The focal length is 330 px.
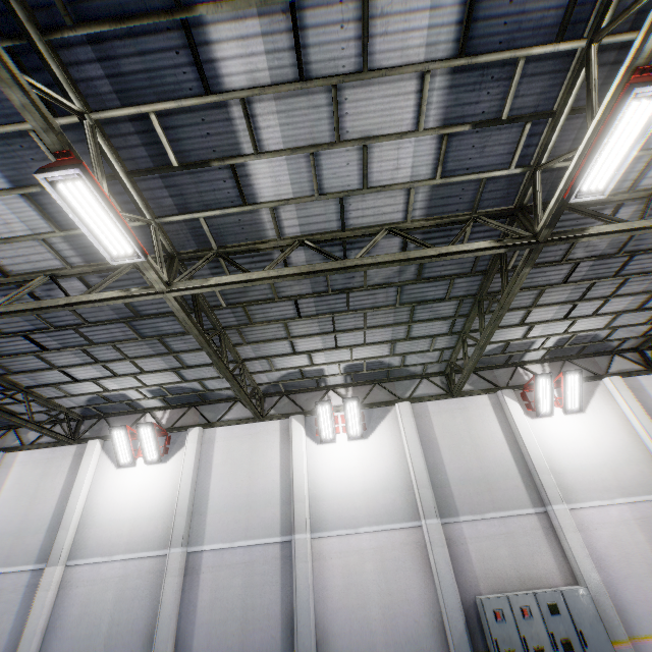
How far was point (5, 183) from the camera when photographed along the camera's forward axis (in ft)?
18.9

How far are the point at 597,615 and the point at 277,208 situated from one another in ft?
41.3

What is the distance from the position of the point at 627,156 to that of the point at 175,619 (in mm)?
14749

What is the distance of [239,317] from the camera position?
30.6ft

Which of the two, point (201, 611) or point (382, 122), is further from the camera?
point (201, 611)

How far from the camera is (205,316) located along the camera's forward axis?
360 inches

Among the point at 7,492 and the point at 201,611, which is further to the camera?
the point at 7,492

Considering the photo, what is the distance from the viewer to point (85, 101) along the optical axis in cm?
488

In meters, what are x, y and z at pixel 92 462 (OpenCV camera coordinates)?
(-8.78, 5.11, 12.24)

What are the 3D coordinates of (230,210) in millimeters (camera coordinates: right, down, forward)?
(-1895, -2300, 6484)

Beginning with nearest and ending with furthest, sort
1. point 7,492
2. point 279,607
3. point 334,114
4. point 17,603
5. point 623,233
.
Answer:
point 334,114
point 623,233
point 279,607
point 17,603
point 7,492

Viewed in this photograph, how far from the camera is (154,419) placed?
13.3 m

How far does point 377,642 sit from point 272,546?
3773mm

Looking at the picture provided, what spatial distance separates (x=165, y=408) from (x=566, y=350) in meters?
16.3

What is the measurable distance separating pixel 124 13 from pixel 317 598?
13248mm

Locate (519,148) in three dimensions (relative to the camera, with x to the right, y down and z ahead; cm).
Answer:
(355, -327, 599)

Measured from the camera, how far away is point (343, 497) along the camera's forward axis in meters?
10.9

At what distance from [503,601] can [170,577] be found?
31.2 ft

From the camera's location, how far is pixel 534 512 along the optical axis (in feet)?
33.4

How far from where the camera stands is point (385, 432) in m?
12.0

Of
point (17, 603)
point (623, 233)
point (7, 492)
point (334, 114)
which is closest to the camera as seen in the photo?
point (334, 114)

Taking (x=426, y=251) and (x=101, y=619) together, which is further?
(x=101, y=619)

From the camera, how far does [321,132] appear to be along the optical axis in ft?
18.2
